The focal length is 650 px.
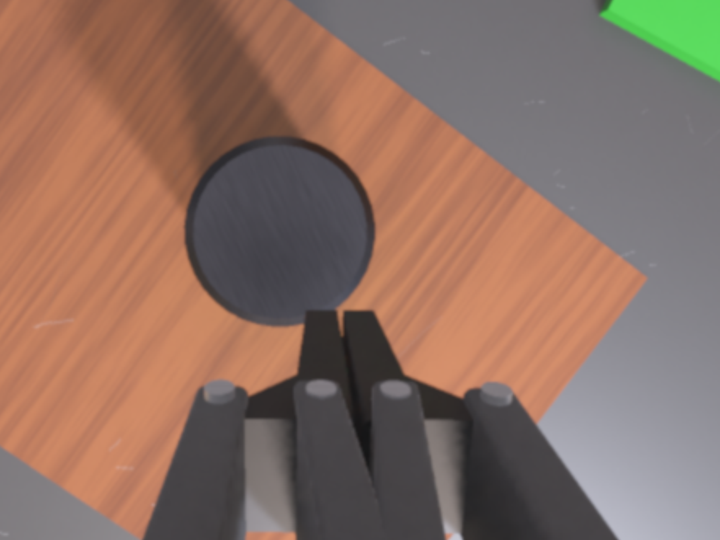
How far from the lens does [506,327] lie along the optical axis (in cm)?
37.7

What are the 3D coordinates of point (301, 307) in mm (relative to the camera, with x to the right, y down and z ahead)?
(-23, 14, 249)

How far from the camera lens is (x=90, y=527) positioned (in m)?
0.35

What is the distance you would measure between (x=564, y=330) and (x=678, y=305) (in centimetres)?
6.8

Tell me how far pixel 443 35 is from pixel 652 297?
0.624ft

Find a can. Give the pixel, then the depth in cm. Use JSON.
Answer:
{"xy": [280, 230], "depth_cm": 24.5}

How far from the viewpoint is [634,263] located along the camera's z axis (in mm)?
385

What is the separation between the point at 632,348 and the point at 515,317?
7.2 centimetres

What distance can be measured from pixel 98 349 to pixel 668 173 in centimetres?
33.3

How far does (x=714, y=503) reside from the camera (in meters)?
0.41

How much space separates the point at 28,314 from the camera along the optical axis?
0.34 metres

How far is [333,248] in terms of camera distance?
0.25m

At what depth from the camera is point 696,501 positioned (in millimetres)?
405

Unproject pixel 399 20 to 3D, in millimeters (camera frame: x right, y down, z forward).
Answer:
(21, -135, 353)

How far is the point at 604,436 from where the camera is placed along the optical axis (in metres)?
0.39
